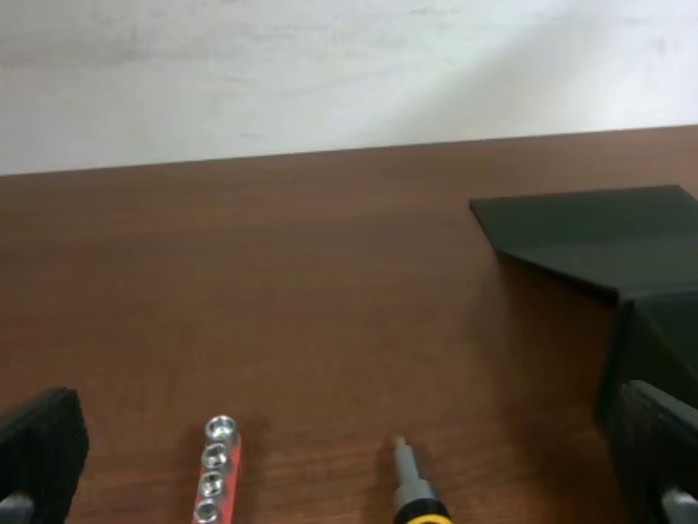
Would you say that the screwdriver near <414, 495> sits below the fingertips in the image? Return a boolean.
true
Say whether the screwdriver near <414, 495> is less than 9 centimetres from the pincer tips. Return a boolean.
false
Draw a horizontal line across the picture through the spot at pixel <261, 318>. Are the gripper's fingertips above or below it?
below
